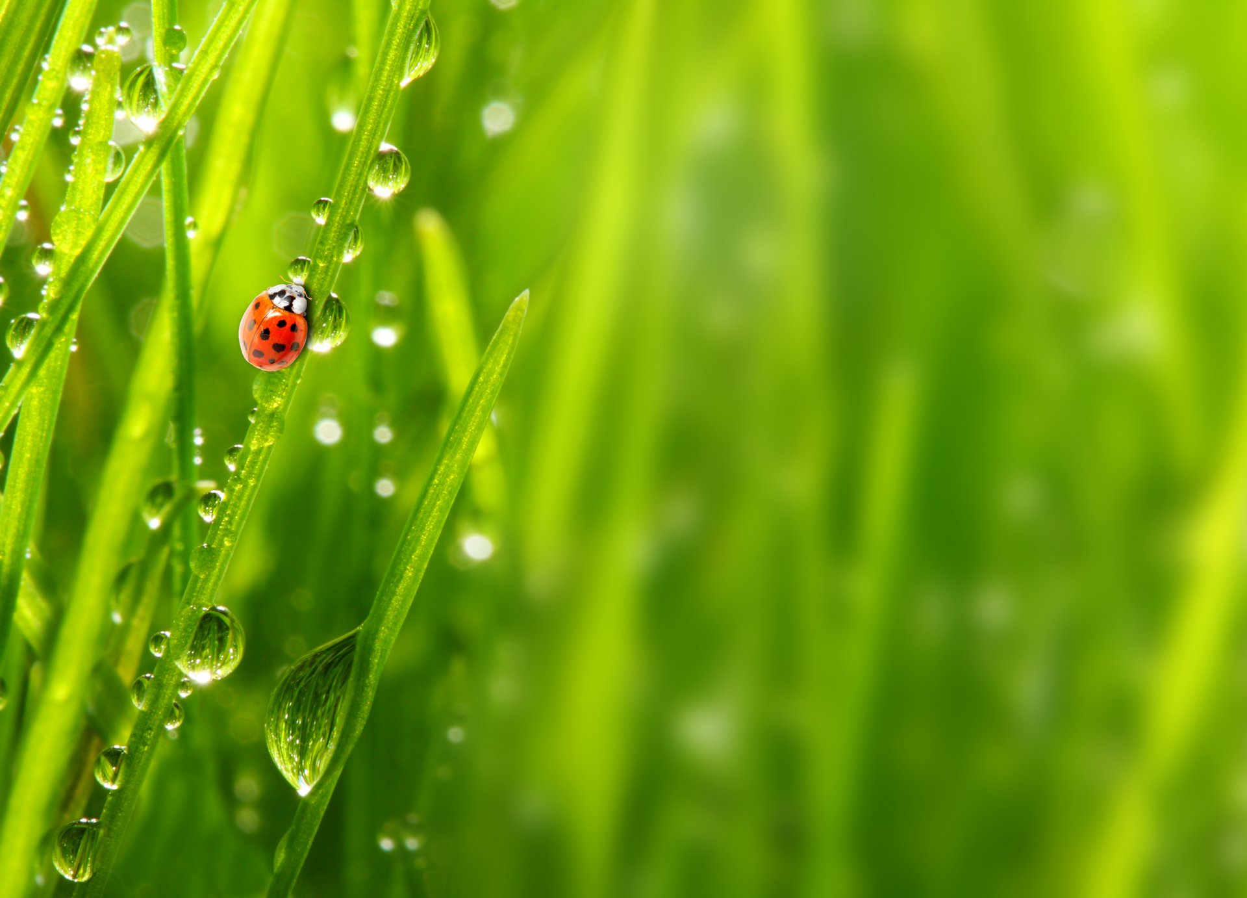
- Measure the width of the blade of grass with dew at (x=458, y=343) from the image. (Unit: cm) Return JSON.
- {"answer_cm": 0.3}
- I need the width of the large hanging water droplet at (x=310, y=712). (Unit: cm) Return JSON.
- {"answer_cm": 0.5}
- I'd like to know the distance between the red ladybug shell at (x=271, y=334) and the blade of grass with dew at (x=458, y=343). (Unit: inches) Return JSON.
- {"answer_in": 1.0}
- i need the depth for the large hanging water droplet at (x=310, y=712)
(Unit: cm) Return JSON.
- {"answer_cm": 7.8}
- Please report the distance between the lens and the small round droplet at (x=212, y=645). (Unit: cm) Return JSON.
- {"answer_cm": 8.0}
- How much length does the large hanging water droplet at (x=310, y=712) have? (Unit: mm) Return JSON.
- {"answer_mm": 11}
